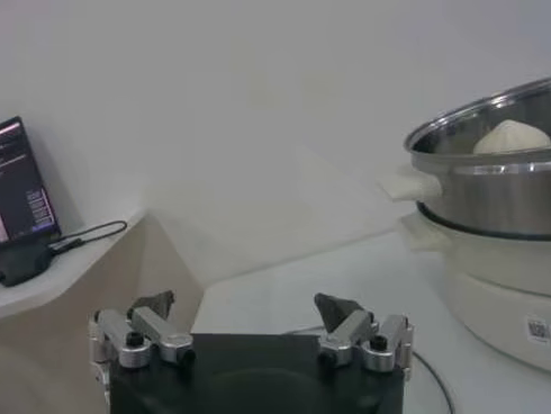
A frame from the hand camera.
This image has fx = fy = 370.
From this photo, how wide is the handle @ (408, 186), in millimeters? Looks like 63 mm.
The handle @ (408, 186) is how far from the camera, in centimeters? I'd say 36.4 cm.
